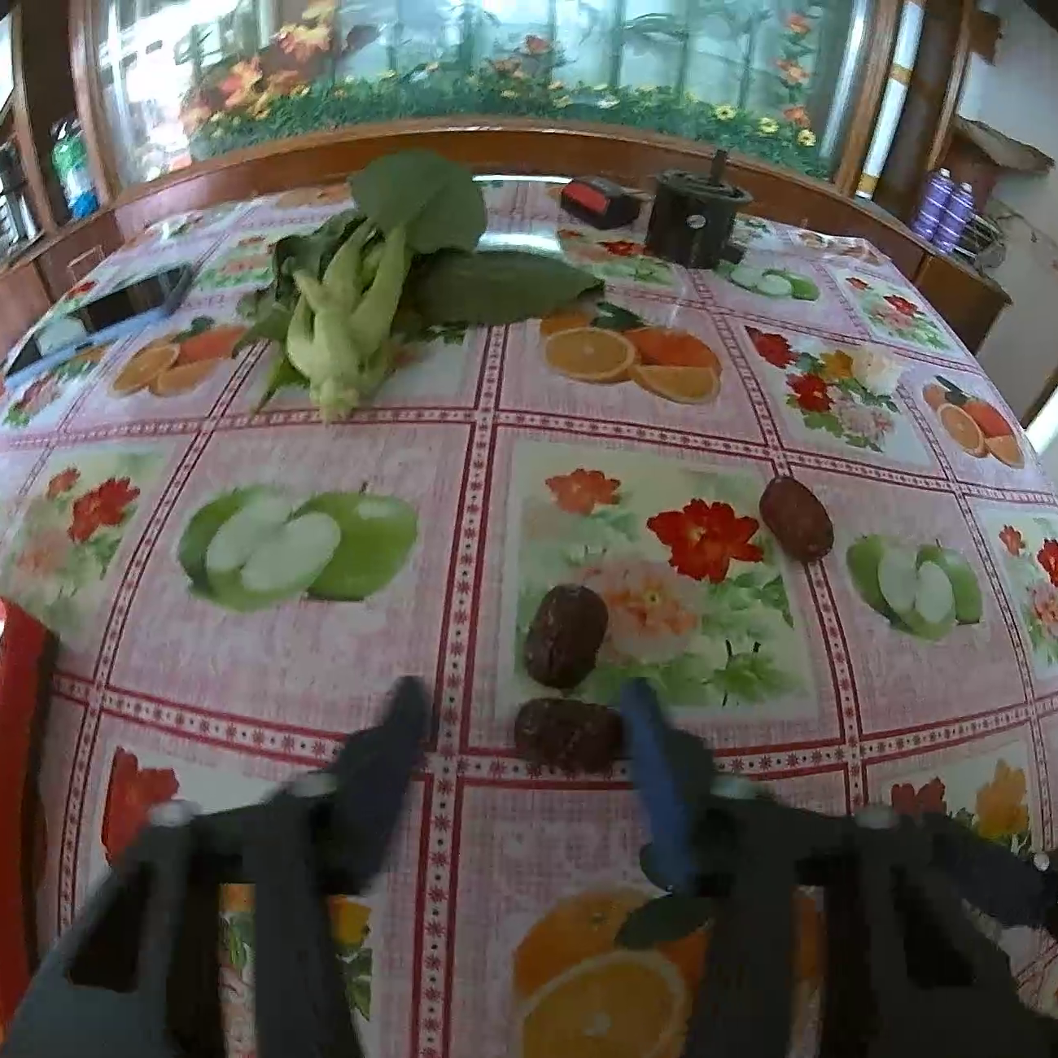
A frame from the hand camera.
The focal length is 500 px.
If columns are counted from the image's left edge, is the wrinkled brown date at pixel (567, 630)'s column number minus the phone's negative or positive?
Positive.
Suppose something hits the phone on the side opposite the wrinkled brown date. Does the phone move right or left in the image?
Right.
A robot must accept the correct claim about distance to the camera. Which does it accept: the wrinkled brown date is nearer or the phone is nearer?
The wrinkled brown date is nearer.
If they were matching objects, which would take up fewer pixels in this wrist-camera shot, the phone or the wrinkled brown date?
The phone.
